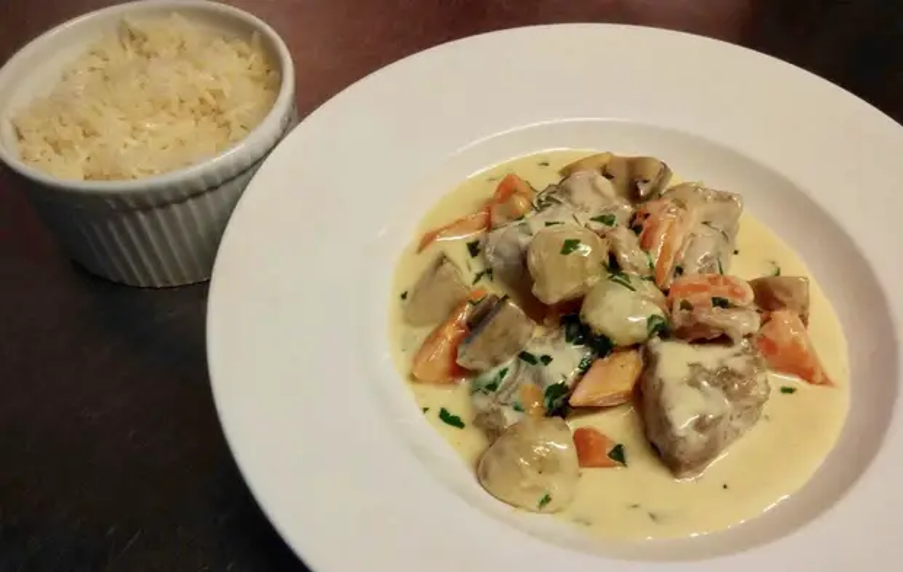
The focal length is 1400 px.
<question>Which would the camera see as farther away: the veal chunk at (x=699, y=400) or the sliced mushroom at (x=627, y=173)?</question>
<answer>The sliced mushroom.</answer>
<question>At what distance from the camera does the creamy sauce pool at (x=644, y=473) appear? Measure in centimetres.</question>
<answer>39 centimetres.</answer>
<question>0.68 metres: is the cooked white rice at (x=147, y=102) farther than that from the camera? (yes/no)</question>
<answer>No.</answer>
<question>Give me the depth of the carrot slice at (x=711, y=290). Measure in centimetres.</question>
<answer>41 centimetres.</answer>
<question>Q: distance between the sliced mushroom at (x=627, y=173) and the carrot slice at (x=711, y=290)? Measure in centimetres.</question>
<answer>5 centimetres.</answer>
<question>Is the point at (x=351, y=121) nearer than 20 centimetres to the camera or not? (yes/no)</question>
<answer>No.</answer>
